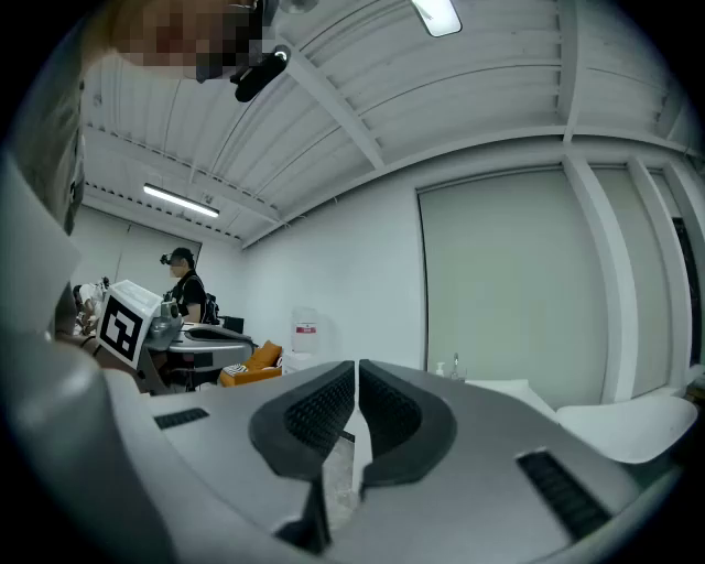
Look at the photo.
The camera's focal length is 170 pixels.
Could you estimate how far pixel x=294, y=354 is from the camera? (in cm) 154.2 centimeters from the camera.
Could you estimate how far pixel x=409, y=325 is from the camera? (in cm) 125.3 centimeters from the camera.
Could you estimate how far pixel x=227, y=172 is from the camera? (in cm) 165.5 centimeters from the camera.
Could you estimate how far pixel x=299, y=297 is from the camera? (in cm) 210.8 centimeters from the camera.
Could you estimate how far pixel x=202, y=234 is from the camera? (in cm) 297.4 centimeters from the camera.
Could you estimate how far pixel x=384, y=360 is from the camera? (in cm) 129.7 centimeters from the camera.
